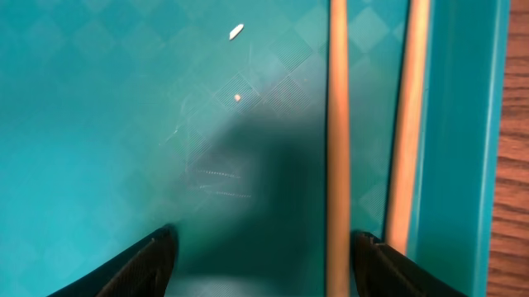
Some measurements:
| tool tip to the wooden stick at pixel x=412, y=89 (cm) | 7 |
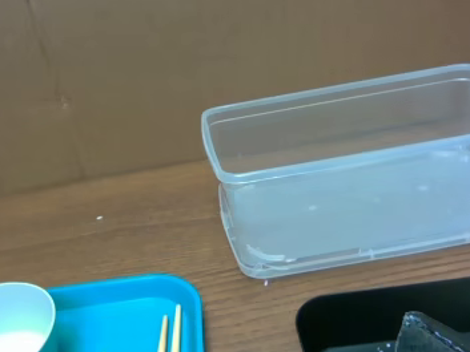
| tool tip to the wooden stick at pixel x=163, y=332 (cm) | 25 |
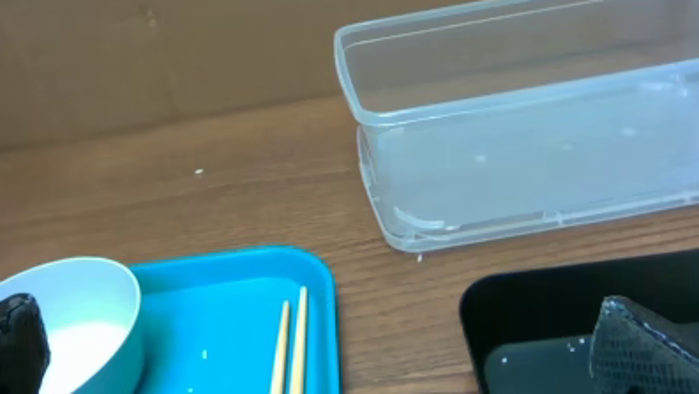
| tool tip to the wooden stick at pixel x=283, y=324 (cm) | 25 |
